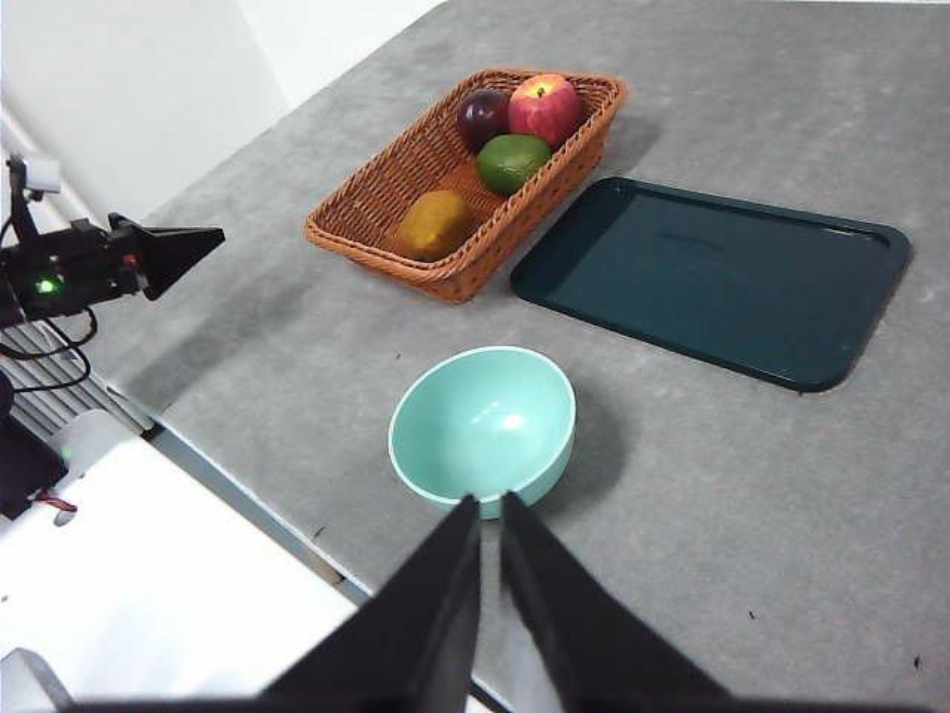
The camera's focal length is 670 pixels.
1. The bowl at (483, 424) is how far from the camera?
Somewhere near 0.462 metres.
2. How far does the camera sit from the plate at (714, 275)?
Depth: 0.512 metres.
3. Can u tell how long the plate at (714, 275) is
Approximately 0.271 metres.
